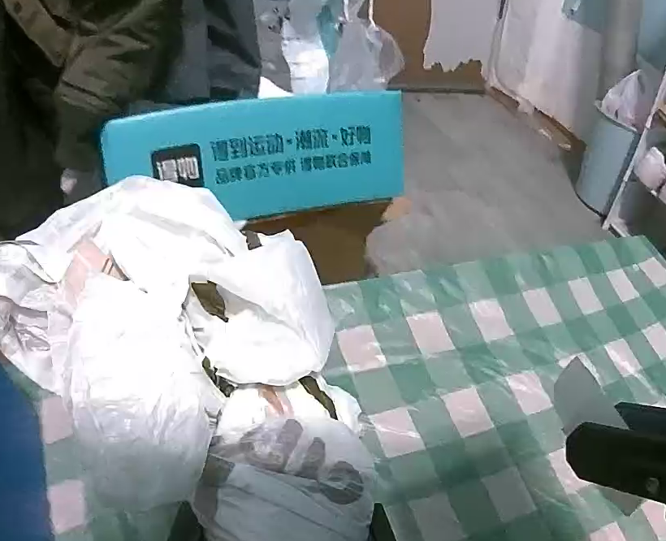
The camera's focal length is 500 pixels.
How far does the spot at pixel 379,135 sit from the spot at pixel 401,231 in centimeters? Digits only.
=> 54
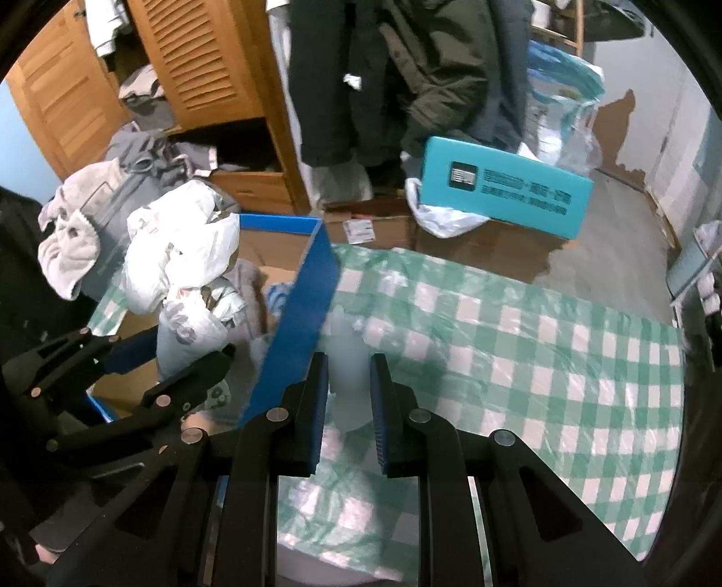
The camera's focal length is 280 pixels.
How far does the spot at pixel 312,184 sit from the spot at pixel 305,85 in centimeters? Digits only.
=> 32
